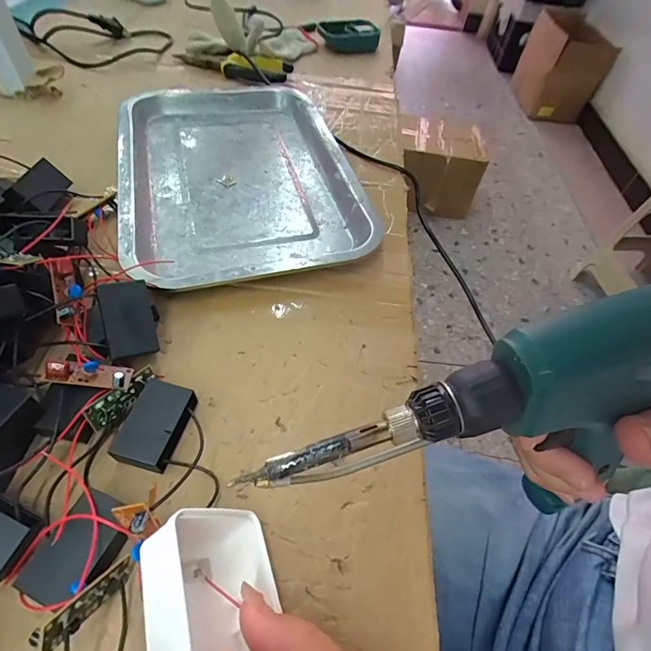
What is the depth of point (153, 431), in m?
0.22
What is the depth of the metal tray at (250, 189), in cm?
38.6
